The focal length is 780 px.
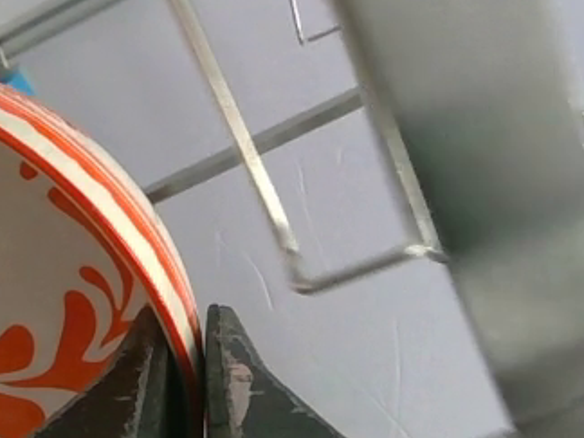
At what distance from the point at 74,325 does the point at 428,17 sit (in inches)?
3.71

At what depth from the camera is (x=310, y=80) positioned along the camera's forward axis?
80.4 centimetres

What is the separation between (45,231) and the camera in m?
0.16

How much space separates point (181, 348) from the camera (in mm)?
114

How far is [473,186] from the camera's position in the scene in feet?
0.45

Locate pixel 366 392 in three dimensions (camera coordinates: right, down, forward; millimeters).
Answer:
(72, 174, 796)

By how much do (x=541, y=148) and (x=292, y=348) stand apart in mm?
689

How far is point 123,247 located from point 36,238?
0.05m

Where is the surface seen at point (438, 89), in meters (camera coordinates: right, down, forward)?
(0.024, -0.021, 0.133)

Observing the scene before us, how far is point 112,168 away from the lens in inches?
5.14

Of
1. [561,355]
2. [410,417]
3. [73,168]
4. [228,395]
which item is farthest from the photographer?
[410,417]

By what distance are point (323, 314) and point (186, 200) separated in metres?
0.18

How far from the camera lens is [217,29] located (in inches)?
32.22

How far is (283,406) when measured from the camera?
0.10 meters

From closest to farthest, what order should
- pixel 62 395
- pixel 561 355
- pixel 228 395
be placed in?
pixel 228 395 < pixel 561 355 < pixel 62 395

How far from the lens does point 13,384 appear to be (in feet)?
0.55

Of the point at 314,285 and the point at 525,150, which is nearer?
the point at 525,150

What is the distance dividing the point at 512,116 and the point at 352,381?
69.0 cm

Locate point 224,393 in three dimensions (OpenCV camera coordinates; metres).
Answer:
(-0.009, 0.022, 0.097)

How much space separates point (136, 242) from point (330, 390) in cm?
70.7

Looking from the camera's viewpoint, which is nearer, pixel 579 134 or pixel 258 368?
pixel 258 368

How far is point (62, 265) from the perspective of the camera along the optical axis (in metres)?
0.16
